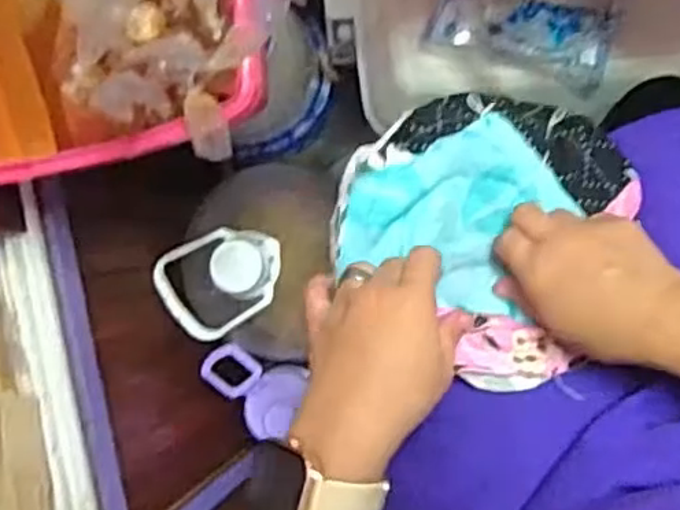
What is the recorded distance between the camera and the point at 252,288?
0.63 meters

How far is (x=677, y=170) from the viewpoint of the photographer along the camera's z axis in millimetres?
458

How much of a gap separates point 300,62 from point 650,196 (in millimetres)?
413

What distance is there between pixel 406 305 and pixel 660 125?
0.20 metres

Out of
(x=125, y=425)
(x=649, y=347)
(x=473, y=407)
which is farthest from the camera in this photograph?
(x=125, y=425)

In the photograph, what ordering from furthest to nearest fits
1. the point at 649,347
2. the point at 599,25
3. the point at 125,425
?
the point at 125,425 → the point at 599,25 → the point at 649,347

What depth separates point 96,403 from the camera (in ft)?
1.87

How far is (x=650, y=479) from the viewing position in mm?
386

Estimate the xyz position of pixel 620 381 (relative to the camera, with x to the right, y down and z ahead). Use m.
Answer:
(0.156, 0.071, 0.430)

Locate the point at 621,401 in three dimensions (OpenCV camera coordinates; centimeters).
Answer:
(15.5, 8.1, 42.4)

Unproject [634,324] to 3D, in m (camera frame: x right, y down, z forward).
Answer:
(0.151, 0.036, 0.395)

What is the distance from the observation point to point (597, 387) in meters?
0.44

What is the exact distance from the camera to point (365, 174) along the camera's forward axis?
47.8 centimetres

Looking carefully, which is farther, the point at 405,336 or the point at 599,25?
the point at 599,25

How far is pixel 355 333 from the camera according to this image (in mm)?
420

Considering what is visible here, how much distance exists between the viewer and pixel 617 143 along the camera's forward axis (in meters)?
0.48

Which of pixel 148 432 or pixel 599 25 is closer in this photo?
pixel 599 25

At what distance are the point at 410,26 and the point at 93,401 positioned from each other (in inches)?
13.58

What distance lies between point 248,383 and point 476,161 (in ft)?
1.14

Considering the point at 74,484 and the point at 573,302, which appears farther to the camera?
the point at 74,484

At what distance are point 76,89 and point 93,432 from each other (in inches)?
10.22

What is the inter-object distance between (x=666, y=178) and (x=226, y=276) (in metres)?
0.33

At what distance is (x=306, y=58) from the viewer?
778mm
